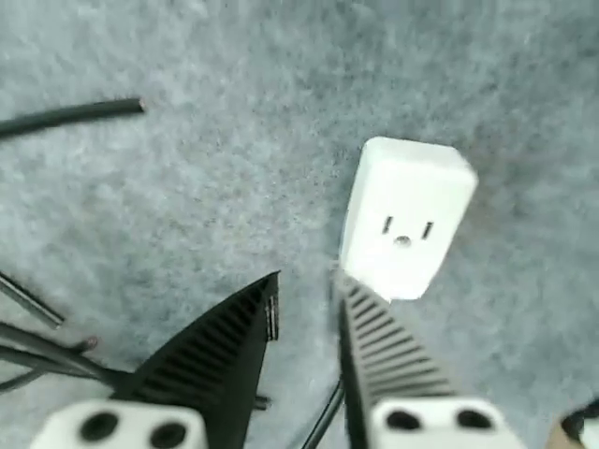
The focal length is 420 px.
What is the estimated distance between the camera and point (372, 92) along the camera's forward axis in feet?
0.41

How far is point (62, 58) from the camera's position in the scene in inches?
4.69

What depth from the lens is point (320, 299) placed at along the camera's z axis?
159 millimetres

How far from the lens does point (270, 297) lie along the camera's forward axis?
11.9 centimetres

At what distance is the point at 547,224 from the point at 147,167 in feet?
0.45

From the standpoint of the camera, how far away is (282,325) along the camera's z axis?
0.16 m

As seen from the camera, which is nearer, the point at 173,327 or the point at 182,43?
the point at 182,43

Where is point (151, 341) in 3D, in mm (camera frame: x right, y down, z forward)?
(-58, 45, 166)

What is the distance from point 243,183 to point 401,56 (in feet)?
0.20

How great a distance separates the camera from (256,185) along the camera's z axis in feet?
0.45

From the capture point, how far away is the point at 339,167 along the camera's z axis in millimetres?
136

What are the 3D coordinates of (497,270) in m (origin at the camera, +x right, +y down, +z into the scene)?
(0.072, 0.016, 0.154)

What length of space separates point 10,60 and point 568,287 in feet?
0.65

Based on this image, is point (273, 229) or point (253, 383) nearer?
point (253, 383)

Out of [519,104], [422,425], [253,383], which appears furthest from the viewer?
[519,104]

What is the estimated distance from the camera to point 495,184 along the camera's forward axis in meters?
0.14

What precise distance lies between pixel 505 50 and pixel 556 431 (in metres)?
0.17

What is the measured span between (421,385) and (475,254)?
0.268 feet

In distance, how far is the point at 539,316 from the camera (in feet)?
0.54

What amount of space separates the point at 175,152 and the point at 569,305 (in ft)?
0.51

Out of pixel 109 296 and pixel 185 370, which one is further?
pixel 109 296

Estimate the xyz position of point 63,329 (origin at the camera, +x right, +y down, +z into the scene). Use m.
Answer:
(-0.090, 0.040, 0.162)

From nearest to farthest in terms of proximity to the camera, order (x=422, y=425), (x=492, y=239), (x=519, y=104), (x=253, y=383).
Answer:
(x=422, y=425) → (x=253, y=383) → (x=519, y=104) → (x=492, y=239)
